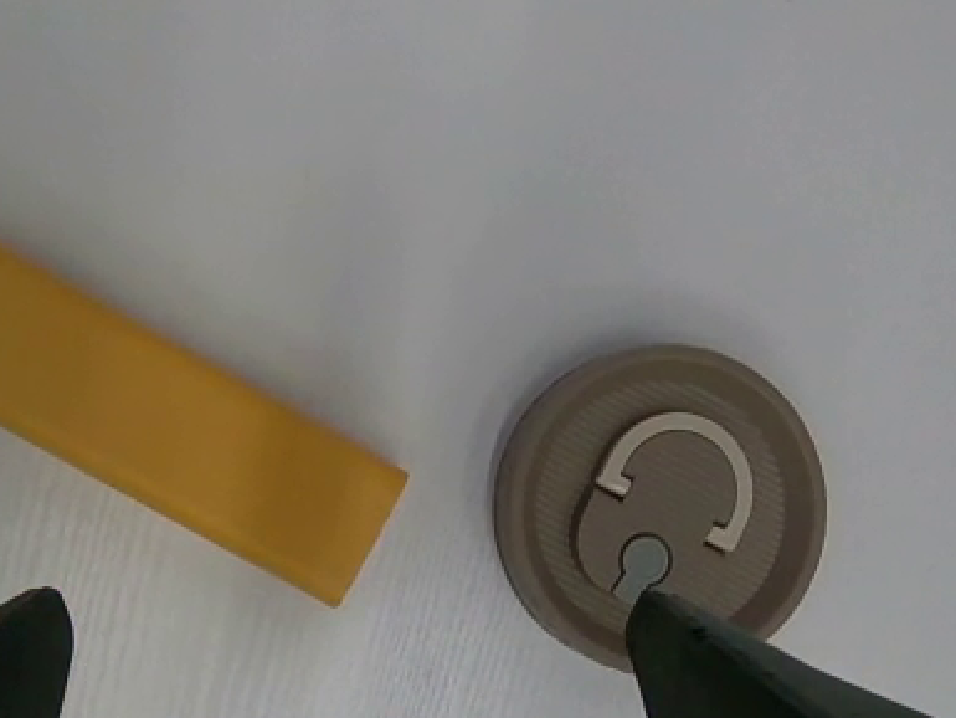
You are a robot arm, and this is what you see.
1. From the camera's view, to catch the lid at (659, 508) before it topples sideways into the block at (90, 388), put the support on its right or left side?
Left.
2. Annotating this image, I draw a line starting at the block at (90, 388) and ending at the gripper. Does it head left or right?
Right.
3. If x were measured leftward from the right edge, which of the lid at (659, 508) and the image centre would have the higher x, the centre or the object?
The centre.
